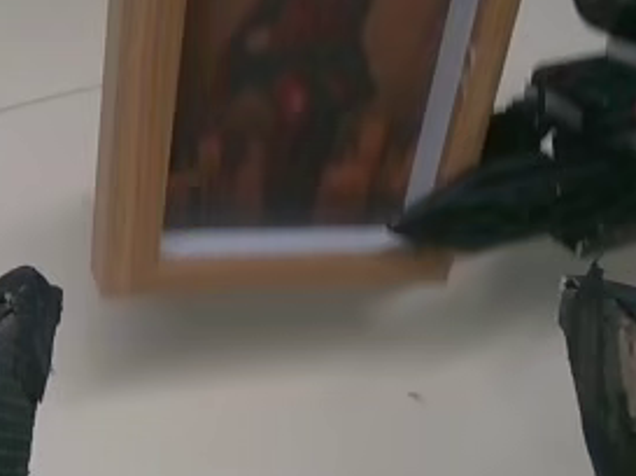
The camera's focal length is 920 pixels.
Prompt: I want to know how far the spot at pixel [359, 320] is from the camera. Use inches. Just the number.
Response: 13.4

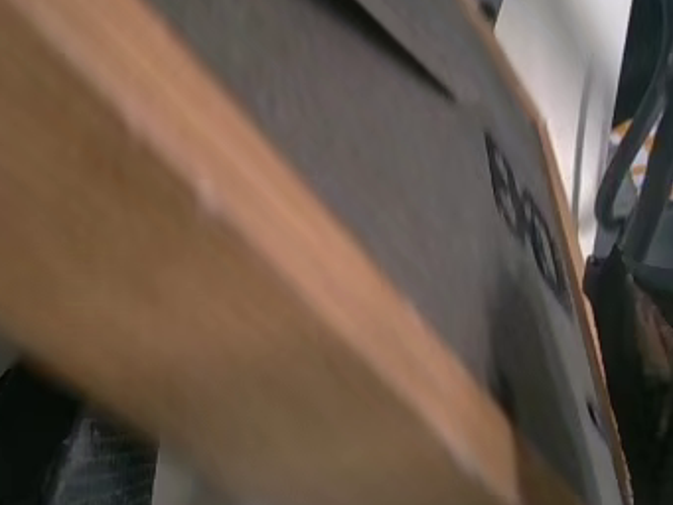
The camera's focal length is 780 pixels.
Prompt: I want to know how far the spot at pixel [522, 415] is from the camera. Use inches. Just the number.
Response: 2.8

